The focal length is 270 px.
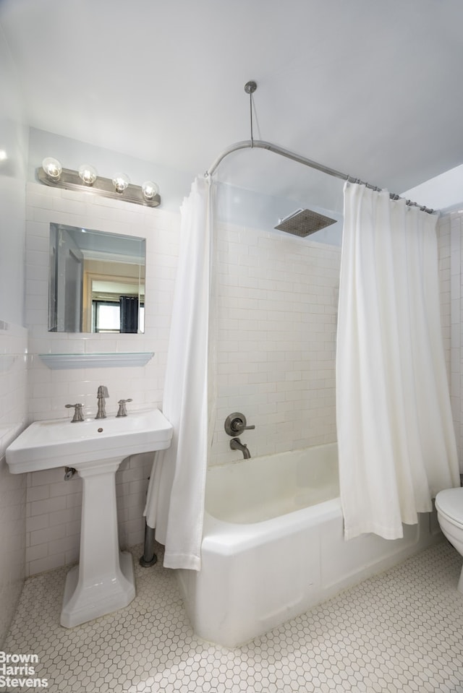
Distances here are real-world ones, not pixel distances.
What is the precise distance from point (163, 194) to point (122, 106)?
49cm

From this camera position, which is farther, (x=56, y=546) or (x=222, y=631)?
(x=56, y=546)

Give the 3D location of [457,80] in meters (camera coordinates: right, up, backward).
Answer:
(1.09, 1.28, -1.28)

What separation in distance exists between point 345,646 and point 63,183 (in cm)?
271

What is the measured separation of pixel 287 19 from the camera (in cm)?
104

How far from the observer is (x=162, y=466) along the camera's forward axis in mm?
1427

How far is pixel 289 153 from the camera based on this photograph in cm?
132

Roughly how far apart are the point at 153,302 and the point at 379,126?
67.0 inches

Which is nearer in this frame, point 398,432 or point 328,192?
point 398,432

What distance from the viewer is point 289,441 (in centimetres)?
219

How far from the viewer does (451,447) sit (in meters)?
1.71

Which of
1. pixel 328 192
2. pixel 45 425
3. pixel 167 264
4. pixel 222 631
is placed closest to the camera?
pixel 222 631

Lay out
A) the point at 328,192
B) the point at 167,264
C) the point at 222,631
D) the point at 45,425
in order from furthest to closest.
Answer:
the point at 328,192, the point at 167,264, the point at 45,425, the point at 222,631

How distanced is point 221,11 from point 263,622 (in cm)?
253

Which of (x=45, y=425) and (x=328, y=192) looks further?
(x=328, y=192)

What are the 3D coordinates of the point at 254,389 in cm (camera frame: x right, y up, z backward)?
(18, -34, -205)

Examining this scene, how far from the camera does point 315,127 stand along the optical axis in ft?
5.11

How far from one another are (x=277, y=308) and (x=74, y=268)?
1.43 metres

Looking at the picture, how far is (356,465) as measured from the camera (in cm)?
138

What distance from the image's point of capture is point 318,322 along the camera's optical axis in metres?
2.31

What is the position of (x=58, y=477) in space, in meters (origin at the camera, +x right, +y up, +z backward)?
(-1.00, -0.76, -1.54)

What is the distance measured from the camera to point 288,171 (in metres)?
1.93

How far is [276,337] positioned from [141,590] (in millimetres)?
1773
